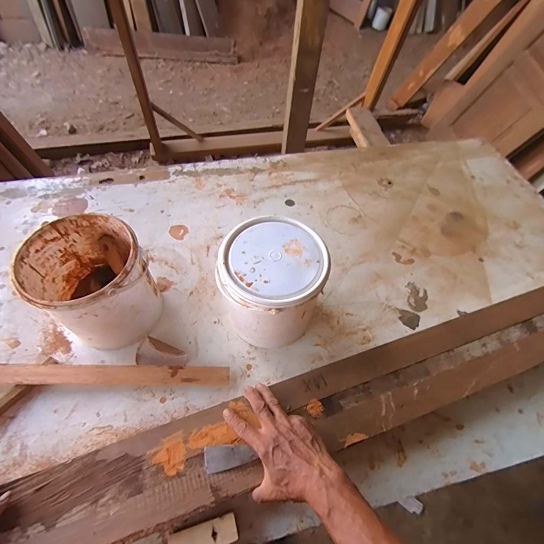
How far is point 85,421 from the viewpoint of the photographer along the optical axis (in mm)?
522

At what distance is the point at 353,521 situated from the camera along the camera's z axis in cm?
34.4

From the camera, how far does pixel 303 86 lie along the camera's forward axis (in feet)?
4.94

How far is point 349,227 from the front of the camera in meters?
0.80

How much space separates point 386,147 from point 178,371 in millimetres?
922

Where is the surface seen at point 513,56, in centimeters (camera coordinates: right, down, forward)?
(141.8, -126.5, 184.0)

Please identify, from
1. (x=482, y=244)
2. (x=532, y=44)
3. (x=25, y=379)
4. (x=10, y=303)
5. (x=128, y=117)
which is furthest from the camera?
(x=128, y=117)

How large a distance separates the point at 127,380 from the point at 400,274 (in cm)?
62.3

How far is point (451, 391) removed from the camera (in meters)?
0.54

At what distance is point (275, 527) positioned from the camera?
45.9 centimetres

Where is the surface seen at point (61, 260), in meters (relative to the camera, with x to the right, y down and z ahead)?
(-0.390, -0.021, 0.572)

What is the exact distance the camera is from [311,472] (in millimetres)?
392

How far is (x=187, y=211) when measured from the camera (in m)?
0.79

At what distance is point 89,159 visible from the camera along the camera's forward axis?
2.06 metres

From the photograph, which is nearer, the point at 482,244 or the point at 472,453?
the point at 472,453

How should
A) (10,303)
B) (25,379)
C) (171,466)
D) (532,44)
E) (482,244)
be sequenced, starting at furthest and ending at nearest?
(532,44) → (482,244) → (10,303) → (25,379) → (171,466)

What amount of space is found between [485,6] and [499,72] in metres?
0.40

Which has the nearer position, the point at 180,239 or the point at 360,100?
the point at 180,239

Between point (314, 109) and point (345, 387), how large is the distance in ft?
8.58

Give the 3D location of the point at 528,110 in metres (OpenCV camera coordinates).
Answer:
(1.441, -0.904, 1.751)

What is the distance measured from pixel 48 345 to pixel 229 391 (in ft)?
1.20

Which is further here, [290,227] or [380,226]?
[380,226]

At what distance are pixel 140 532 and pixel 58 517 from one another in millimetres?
116
